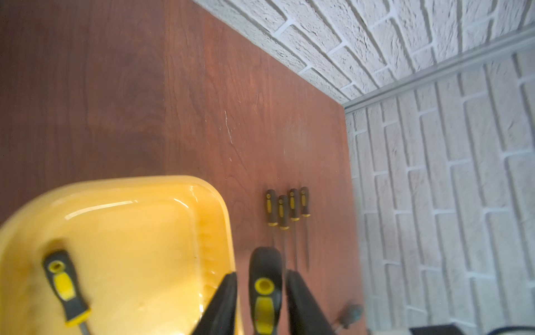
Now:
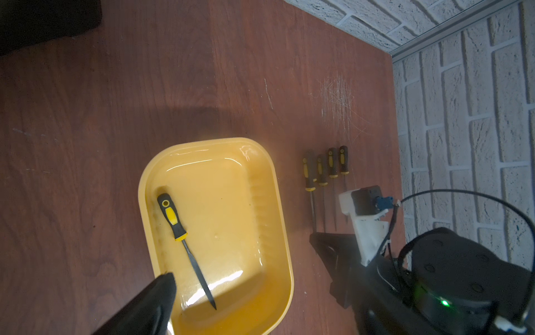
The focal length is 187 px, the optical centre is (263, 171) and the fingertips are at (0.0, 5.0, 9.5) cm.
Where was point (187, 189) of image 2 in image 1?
[102, 241]
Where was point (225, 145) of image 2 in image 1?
[166, 185]
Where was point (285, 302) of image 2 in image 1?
out of view
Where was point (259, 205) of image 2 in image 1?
[207, 259]
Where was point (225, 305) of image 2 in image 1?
out of view
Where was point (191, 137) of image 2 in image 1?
[119, 169]
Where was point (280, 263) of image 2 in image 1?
out of view
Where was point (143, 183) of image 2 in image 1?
[6, 237]
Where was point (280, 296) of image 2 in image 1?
out of view
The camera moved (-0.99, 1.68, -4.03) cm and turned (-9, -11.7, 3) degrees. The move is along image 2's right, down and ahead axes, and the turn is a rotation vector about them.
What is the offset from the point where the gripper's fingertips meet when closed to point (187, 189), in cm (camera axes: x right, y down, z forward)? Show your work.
Same point in image 1: (102, 241)
Lens distortion: small, but non-square pixels can throw off triangulation
Estimated depth ≈ 26.5 cm
Right of the camera ≈ -10.8 cm
Down from the camera ≈ 2.4 cm
From the fingertips = (right, down, depth) − fingertips = (-10.8, 2.4, 26.5) − (0.0, 5.0, 9.5) = (-10.8, -2.6, 17.0) cm
If I closed now, would that point be between the fingertips? no
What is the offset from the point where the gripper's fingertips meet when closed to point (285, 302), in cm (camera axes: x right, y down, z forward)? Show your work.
Same point in image 1: out of view, so can't triangulate
Estimated depth ≈ 26.6 cm
Right of the camera ≈ 3.1 cm
Down from the camera ≈ 17.4 cm
From the fingertips = (right, down, depth) − fingertips = (3.1, 17.4, 26.6) − (0.0, 5.0, 9.5) = (3.1, 12.4, 17.1) cm
If I closed now, would that point be between the fingertips? no
